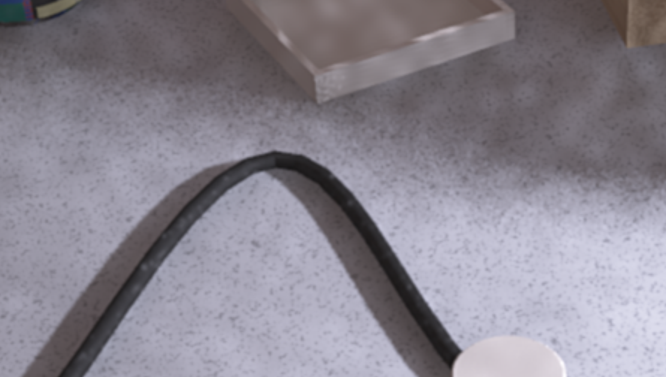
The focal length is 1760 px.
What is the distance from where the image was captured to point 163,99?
707 mm

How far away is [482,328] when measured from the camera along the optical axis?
584 mm

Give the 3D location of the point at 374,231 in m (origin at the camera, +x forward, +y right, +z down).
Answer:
(0.619, 0.015, 0.015)

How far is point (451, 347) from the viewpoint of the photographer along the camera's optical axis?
56.7 cm

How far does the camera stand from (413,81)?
706 mm

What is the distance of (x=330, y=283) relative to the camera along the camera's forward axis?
0.608 meters

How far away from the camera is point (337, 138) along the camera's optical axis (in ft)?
2.223

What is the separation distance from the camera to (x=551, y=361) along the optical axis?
455mm

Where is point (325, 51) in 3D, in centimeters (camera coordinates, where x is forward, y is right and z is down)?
(72.3, -0.3, -5.6)

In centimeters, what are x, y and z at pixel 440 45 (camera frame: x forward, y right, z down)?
(71.1, 4.4, -5.8)

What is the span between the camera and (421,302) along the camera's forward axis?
586mm

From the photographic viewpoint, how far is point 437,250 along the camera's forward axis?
619mm
